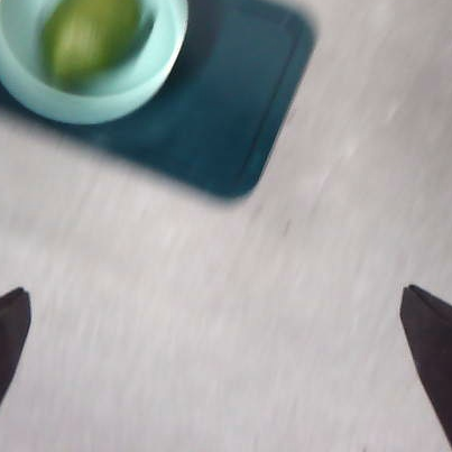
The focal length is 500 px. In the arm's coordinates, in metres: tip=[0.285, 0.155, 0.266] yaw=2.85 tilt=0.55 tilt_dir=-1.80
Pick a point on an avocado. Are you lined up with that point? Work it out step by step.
Avocado: pixel (89, 31)
Where the gripper would land: (226, 283)
Error right in the image ~ -0.090 m
Error up in the image ~ 0.161 m
Image right, in the arm's axes = (cos(yaw), sin(yaw)) = (cos(2.85), sin(2.85)) = (-0.958, 0.287)
Image up, in the arm's axes = (-sin(yaw), cos(yaw)) = (-0.287, -0.958)
Move = error right * image right + error up * image up = -0.090 * (-0.958, 0.287) + 0.161 * (-0.287, -0.958) = (0.040, -0.180) m
New position = tip + move = (0.285, 0.155) + (0.040, -0.180) = (0.325, -0.025) m
Distance to move = sqrt(0.040**2 + (-0.180)**2) = 0.184 m
Lined up (within 0.02 m)? 0.184 >= 0.02, so no
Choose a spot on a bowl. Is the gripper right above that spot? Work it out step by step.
Bowl: pixel (17, 65)
Where the gripper would land: (226, 283)
Error right in the image ~ -0.135 m
Error up in the image ~ 0.138 m
Image right, in the arm's axes = (cos(yaw), sin(yaw)) = (cos(2.85), sin(2.85)) = (-0.958, 0.287)
Image up, in the arm's axes = (-sin(yaw), cos(yaw)) = (-0.287, -0.958)
Move = error right * image right + error up * image up = -0.135 * (-0.958, 0.287) + 0.138 * (-0.287, -0.958) = (0.090, -0.171) m
New position = tip + move = (0.285, 0.155) + (0.090, -0.171) = (0.375, -0.016) m
Distance to move = sqrt(0.090**2 + (-0.171)**2) = 0.193 m
Lined up (within 0.02 m)? 0.193 >= 0.02, so no
